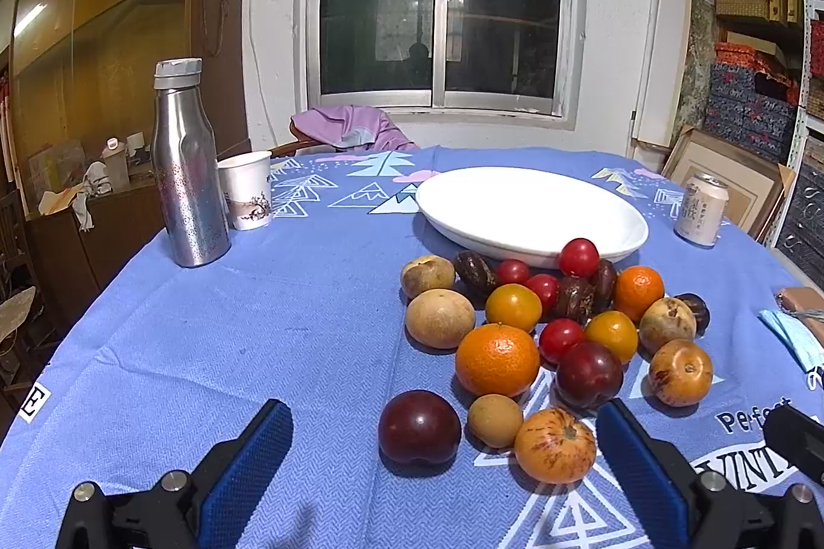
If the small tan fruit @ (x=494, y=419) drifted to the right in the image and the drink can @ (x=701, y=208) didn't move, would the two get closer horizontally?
yes
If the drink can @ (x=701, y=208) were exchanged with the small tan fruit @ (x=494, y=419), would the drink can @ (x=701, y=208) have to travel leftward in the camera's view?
yes
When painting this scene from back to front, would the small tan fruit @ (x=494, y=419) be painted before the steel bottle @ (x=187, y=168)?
no
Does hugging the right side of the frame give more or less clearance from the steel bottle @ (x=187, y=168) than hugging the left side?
more
